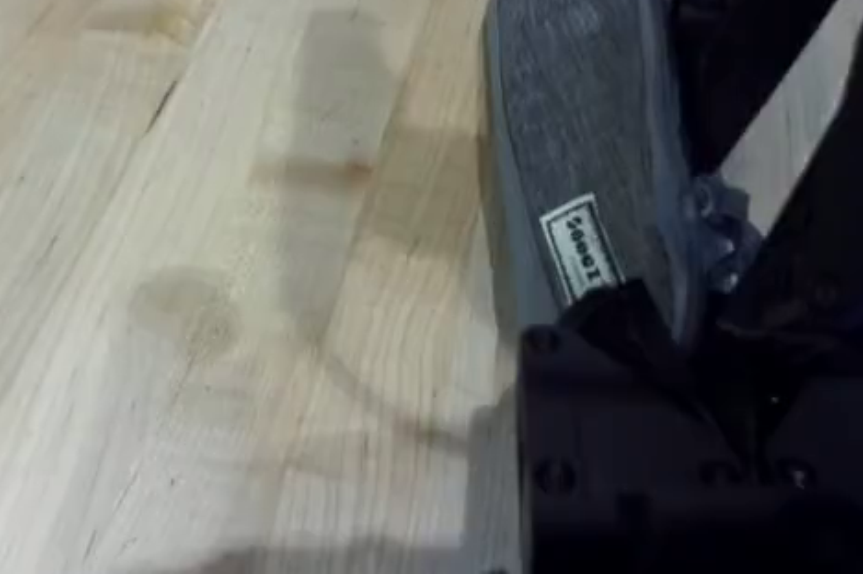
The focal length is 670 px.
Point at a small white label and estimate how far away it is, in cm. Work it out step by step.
Position in the image: (576, 240)
Opposite edges: (552, 257), (606, 239)
Size in the image = √((606 − 552)² + (257 − 239)²) = 57 px
Real size ≈ 1.9 cm
Depth = focal length × real size ÷ size in the image = 670 × 1.9 ÷ 57 = 22.3 cm
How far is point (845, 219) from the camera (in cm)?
10.8
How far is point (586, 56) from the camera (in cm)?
22.3
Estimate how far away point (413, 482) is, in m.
0.218
